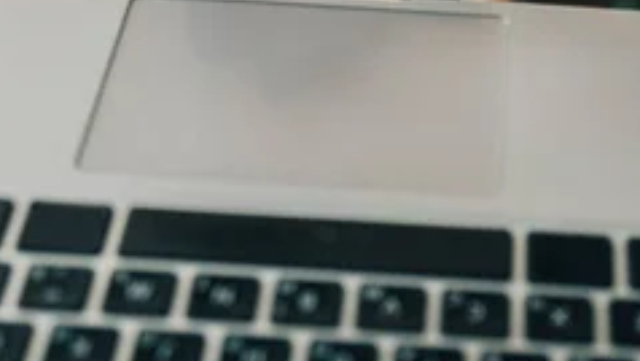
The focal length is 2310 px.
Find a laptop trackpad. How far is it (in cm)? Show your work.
Pixel: (302, 98)
Opposite edges: (103, 87), (506, 109)
Span in the image = √((506 − 103)² + (109 − 87)²) = 404 px
Real span ≈ 10.4 cm
Depth = focal length × real span / span in the image = 2310 × 10.4 / 404 = 59.5 cm
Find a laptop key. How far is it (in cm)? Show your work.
Pixel: (318, 243)
Opposite edges: (125, 233), (509, 257)
Span in the image = √((509 − 125)² + (257 − 233)²) = 385 px
Real span ≈ 9.1 cm
Depth = focal length × real span / span in the image = 2310 × 9.1 / 385 = 54.6 cm
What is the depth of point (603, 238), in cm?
55.2
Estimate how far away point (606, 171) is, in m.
0.572
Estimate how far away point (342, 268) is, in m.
0.540
